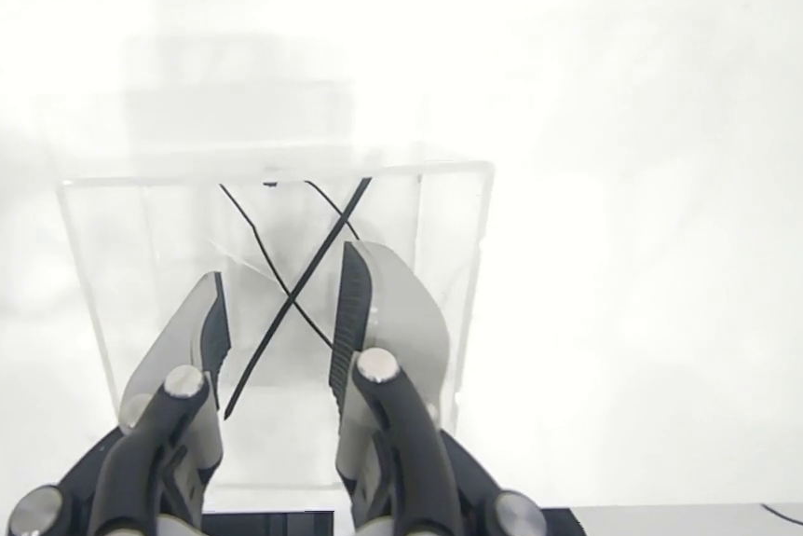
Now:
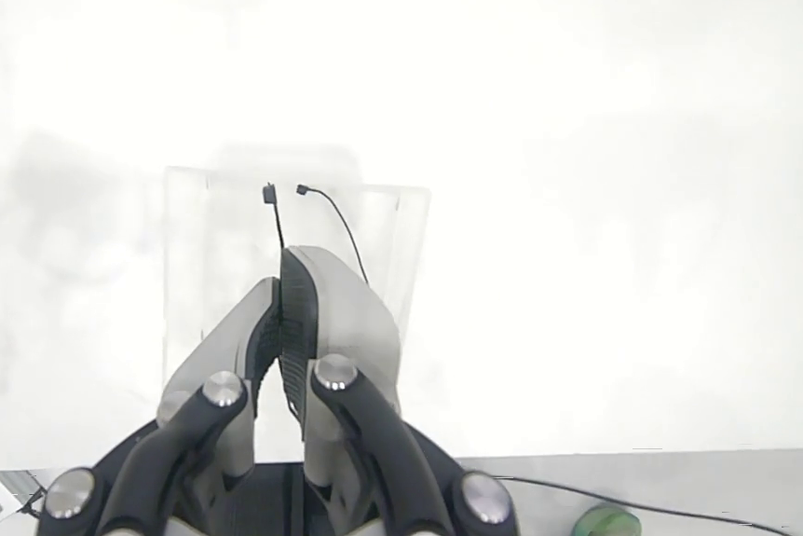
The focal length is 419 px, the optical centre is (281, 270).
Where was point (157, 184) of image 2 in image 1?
[111, 183]
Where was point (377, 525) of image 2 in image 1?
on the gripper
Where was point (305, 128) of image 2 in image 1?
[324, 109]
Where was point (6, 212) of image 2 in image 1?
out of view
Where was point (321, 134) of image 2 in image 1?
[348, 120]
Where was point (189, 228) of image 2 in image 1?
[159, 245]
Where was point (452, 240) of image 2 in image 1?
[513, 267]
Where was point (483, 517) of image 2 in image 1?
on the gripper
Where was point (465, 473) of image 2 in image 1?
on the gripper
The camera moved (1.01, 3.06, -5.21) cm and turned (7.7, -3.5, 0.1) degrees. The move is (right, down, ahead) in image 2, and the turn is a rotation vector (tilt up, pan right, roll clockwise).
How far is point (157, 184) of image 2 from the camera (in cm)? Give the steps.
Match in image 1: (111, 183)
Lens distortion: small
With the camera's turn undone = (111, 183) rotated by (-7.7, 3.5, -0.1) degrees = (143, 242)
Parallax in y = 242 - 184 = 58 px
Pixels from centre = 242 - 270 = -28 px
Depth = (focal length * move down - pixels from centre * move ahead) / parallax = (419 * 3.06 - (-28) * (-5.21)) / 58 = (1282.14 - 145.88) / 58 = 1136.26 / 58 = 19.6 cm
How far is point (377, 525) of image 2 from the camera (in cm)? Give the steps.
Match in image 1: it moves with the camera, so can't triangulate
Depth ≈ 6.4 cm
